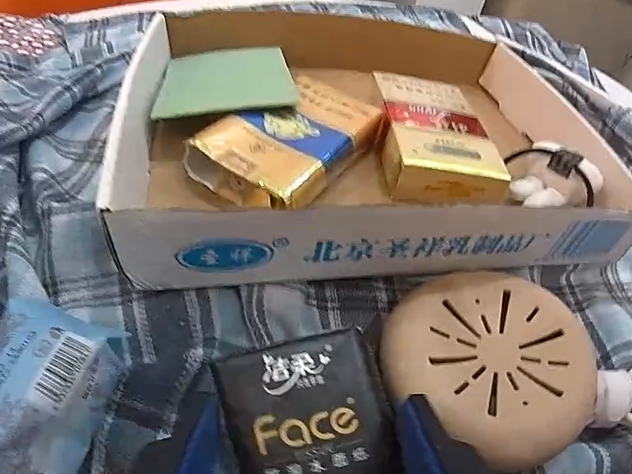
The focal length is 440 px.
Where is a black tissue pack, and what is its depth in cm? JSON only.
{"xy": [307, 419], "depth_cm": 11.5}
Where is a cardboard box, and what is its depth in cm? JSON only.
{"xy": [170, 231], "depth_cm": 12.4}
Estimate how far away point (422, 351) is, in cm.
13.7
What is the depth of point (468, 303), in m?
0.150
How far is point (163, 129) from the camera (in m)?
0.200
